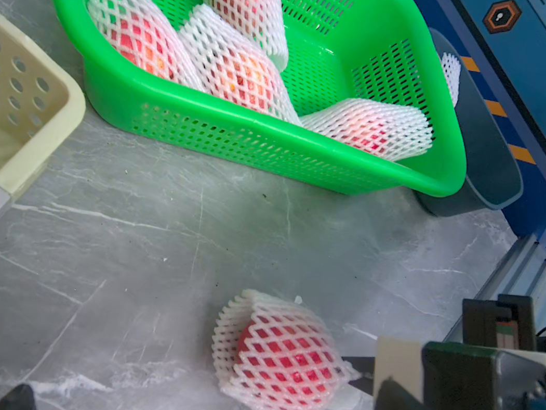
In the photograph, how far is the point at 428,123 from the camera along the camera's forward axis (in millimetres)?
392

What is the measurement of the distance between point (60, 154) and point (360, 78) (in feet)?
1.207

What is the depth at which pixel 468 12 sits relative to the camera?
0.645 meters

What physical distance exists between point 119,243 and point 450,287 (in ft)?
1.321

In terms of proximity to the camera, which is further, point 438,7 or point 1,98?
point 438,7

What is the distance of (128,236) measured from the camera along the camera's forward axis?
238 millimetres

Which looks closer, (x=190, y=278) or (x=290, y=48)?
(x=190, y=278)

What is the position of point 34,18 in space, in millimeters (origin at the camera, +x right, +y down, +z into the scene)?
(-189, -138, 245)

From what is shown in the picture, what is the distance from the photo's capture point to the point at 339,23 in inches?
17.92

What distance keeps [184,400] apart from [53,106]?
19.2 centimetres

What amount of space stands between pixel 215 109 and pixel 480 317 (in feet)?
0.574

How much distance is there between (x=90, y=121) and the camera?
247 millimetres

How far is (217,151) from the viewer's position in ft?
0.942

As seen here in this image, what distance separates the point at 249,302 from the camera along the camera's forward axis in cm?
23.2

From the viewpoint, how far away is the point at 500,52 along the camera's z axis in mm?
636

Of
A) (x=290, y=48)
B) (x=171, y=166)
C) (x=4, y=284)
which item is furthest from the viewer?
(x=290, y=48)

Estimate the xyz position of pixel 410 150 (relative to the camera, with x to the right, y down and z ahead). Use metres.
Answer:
(0.127, -0.049, 0.366)

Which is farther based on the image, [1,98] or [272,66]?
[272,66]

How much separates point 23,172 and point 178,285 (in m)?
0.140

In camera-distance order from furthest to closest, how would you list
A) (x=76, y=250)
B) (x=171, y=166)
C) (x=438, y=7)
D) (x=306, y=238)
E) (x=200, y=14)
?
(x=438, y=7) → (x=306, y=238) → (x=171, y=166) → (x=200, y=14) → (x=76, y=250)

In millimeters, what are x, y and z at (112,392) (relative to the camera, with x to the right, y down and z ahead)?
(-100, 108, 201)

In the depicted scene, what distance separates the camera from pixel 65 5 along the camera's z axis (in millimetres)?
160

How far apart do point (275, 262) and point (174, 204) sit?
0.104 metres
